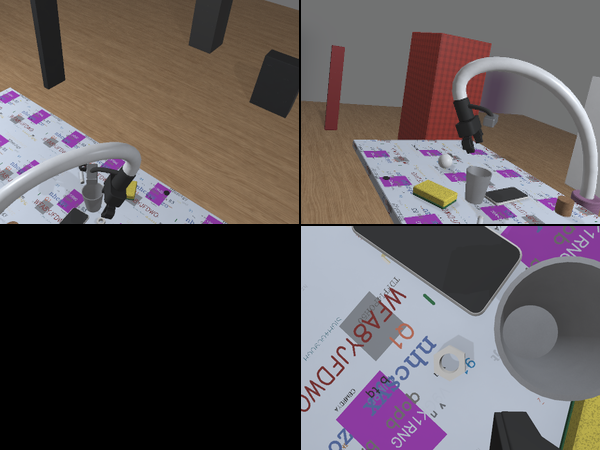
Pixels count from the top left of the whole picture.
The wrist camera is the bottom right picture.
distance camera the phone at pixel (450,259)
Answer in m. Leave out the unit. 0.204
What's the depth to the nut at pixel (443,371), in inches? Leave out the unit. 7.9
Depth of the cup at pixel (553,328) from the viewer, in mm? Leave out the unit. 200
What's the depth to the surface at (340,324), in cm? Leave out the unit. 22.3
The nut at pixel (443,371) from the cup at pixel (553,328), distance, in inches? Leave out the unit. 3.8
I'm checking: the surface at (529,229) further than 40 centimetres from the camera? No
